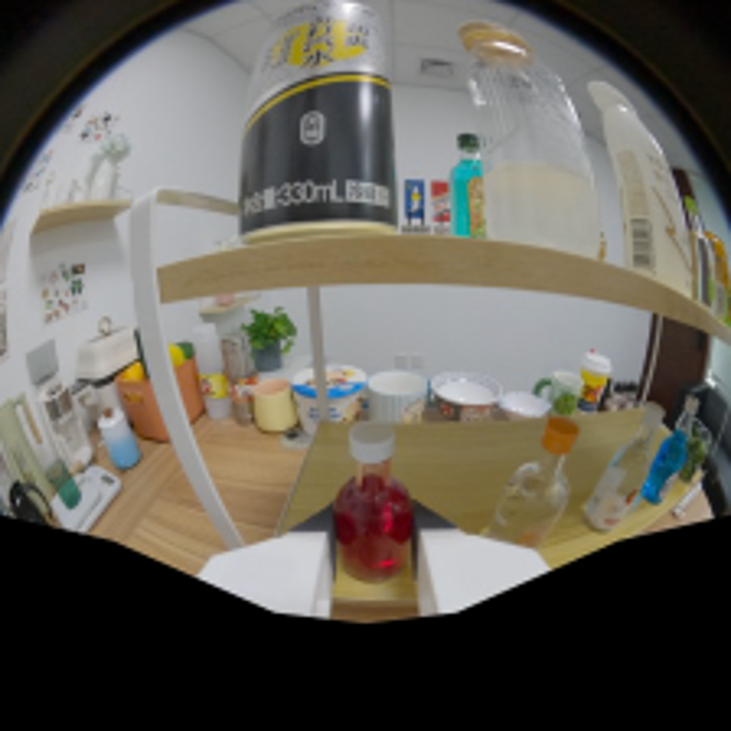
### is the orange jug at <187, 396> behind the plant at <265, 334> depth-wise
No.

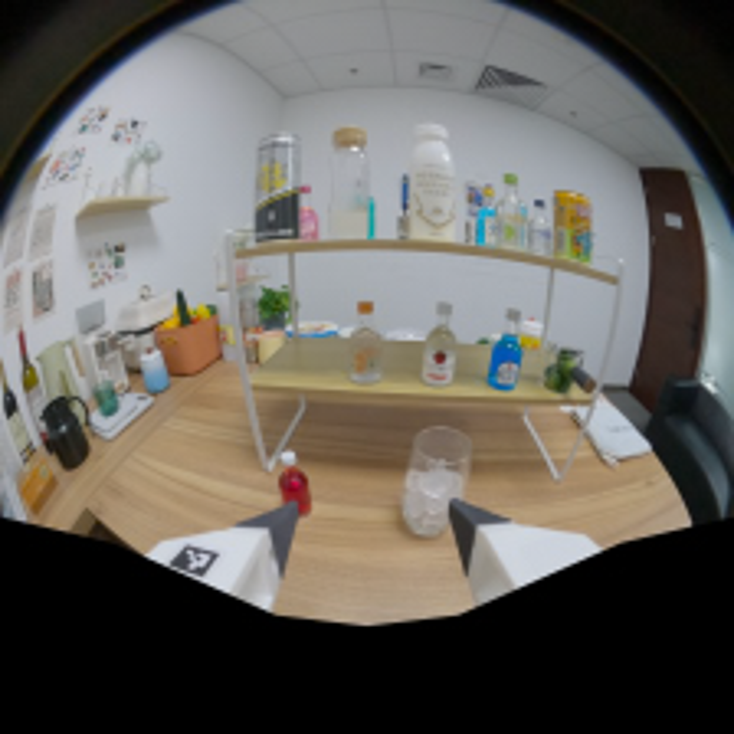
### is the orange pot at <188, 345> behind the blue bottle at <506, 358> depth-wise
Yes.

